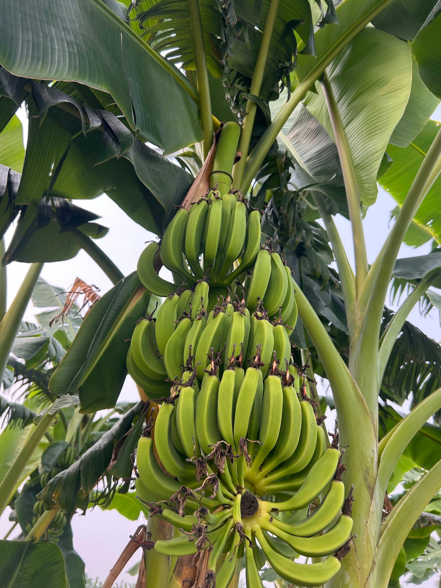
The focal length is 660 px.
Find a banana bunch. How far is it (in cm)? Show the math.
Position in the image: (203, 336)
Endpoints: (128, 354), (296, 317)
Span in the image = sqrt((296 - 128)**2 + (354 - 317)**2) = 172 px
Real span ~ 36.8 cm
Distance = focal length * real span / span in the image = 660 * 36.8 / 172 = 141.2 cm
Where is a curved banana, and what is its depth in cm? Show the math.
Position in the image: (316, 541)
Endpoints: (262, 527), (349, 535)
Span in the image = sqrt((349 - 262)**2 + (535 - 527)**2) = 87 px
Real span ~ 15.9 cm
Distance = focal length * real span / span in the image = 660 * 15.9 / 87 = 120.6 cm
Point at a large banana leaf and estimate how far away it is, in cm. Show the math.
Position in the image: (366, 101)
Endpoints: (361, 202), (375, 29)
Span in the image = sqrt((375 - 361)**2 + (202 - 29)**2) = 174 px
Real span ~ 53.5 cm
Distance = focal length * real span / span in the image = 660 * 53.5 / 174 = 202.9 cm
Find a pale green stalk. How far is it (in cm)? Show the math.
Position in the image: (349, 187)
Endpoints: (326, 75), (357, 295)
Span in the image = sqrt((357 - 326)**2 + (295 - 75)**2) = 222 px
Real span ~ 68.3 cm
Distance = focal length * real span / span in the image = 660 * 68.3 / 222 = 203.1 cm
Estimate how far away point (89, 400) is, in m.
1.654
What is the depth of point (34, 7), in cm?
133.9
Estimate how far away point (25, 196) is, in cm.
174.5
